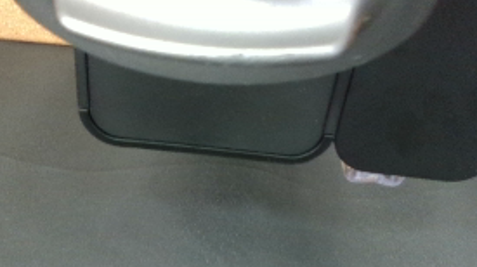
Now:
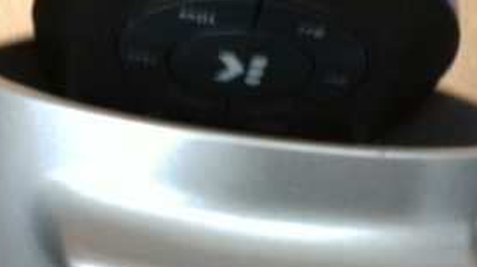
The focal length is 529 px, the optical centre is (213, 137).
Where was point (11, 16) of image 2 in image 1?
out of view
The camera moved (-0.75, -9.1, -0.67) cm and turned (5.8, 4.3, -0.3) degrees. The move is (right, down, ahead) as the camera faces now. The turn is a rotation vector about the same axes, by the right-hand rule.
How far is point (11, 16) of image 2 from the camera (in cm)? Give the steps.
In image 1: out of view, so can't triangulate
Depth ≈ 48.4 cm
